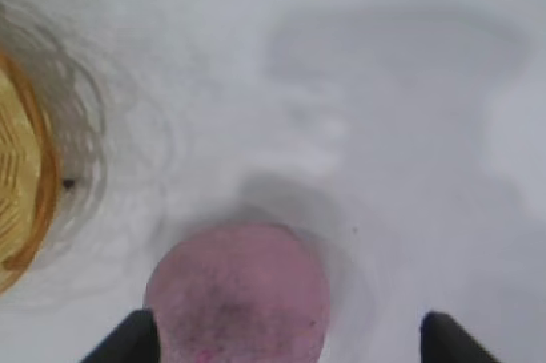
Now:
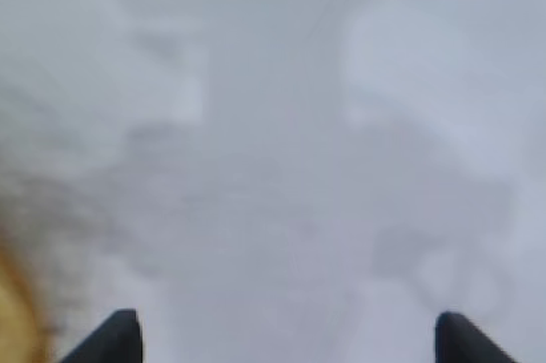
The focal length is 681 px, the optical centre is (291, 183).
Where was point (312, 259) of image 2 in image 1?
[311, 124]
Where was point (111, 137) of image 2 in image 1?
out of view
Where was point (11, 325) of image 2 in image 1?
[22, 155]
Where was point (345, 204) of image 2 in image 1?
[345, 67]
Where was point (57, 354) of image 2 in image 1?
[71, 206]
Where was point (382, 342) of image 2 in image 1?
[381, 216]
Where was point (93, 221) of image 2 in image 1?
[108, 76]
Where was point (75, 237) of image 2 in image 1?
[91, 91]
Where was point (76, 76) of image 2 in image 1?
out of view
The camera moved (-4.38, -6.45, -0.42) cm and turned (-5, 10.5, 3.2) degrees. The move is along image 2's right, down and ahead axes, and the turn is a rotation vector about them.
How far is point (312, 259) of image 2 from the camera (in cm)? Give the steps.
In image 1: (311, 124)
Lens distortion: small
With the camera's turn undone = (311, 124) rotated by (5, -10.5, -3.2) degrees = (180, 65)
Shift in y = 65 - 259 = -194 px
Pixels from centre = 65 - 183 = -118 px
Depth = (focal length * move down - pixels from centre * move ahead) / shift = (681 * (-6.45) - (-118) * (-0.42)) / (-194) = (-4392.45 - 49.56) / (-194) = -4442.01 / (-194) = 22.9 cm
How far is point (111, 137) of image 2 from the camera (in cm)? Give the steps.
In image 1: out of view, so can't triangulate
Depth by eye ≈ 21.6 cm
